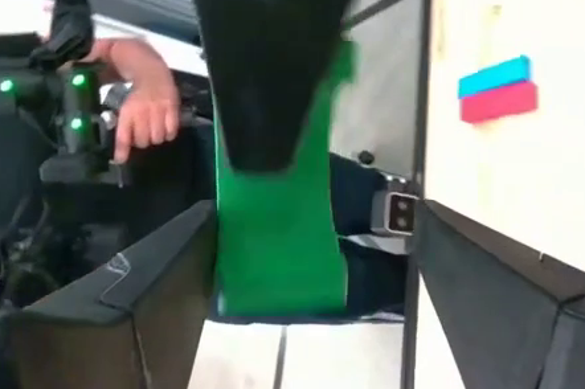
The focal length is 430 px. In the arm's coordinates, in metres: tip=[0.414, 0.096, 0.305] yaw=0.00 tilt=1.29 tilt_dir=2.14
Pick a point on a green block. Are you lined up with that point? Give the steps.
Green block: at (279, 258)
Going straight down, the gripper lands at: (326, 221)
Offset right in the image ≈ -0.001 m
Offset up in the image ≈ -0.011 m
Image right, in the arm's axes = (cos(yaw), sin(yaw)) = (cos(0.00), sin(0.00)) = (1.000, 0.000)
Image up, in the arm's axes = (-sin(yaw), cos(yaw)) = (0.000, 1.000)
Move = offset right × image right + offset up × image up = -0.001 × (1.000, 0.000) + (-0.011) × (0.000, 1.000) = (-0.001, -0.011) m
Goal = tip + move = (0.414, 0.096) + (-0.001, -0.011) = (0.413, 0.085) m
Length of the move = √((-0.001)² + (-0.011)²) = 0.011 m
Lined up (within 0.02 m)? 0.011 < 0.02, so yes
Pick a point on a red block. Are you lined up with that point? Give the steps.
Red block: at (508, 99)
Going straight down, the gripper lands at: (326, 221)
Offset right in the image ≈ -0.091 m, ignoring height (the point only appears right of the landing spot because of the viewpoint)
Offset up in the image ≈ 0.222 m
Image right, in the arm's axes = (cos(yaw), sin(yaw)) = (cos(0.00), sin(0.00)) = (1.000, 0.000)
Image up, in the arm's axes = (-sin(yaw), cos(yaw)) = (0.000, 1.000)
Move = offset right × image right + offset up × image up = -0.091 × (1.000, 0.000) + 0.222 × (0.000, 1.000) = (-0.091, 0.222) m
Goal = tip + move = (0.414, 0.096) + (-0.091, 0.222) = (0.323, 0.318) m
Length of the move = √((-0.091)² + 0.222²) = 0.240 m
Lined up (within 0.02 m)? 0.240 ≥ 0.02, so no
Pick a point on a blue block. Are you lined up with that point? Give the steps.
Blue block: at (506, 73)
Going straight down, the gripper lands at: (326, 221)
Offset right in the image ≈ -0.081 m, ignoring height (the point only appears right of the landing spot because of the viewpoint)
Offset up in the image ≈ 0.244 m
Image right, in the arm's axes = (cos(yaw), sin(yaw)) = (cos(0.00), sin(0.00)) = (1.000, 0.000)
Image up, in the arm's axes = (-sin(yaw), cos(yaw)) = (0.000, 1.000)
Move = offset right × image right + offset up × image up = -0.081 × (1.000, 0.000) + 0.244 × (0.000, 1.000) = (-0.081, 0.244) m
Goal = tip + move = (0.414, 0.096) + (-0.081, 0.244) = (0.333, 0.340) m
Length of the move = √((-0.081)² + 0.244²) = 0.257 m
Lined up (within 0.02 m)? 0.257 ≥ 0.02, so no
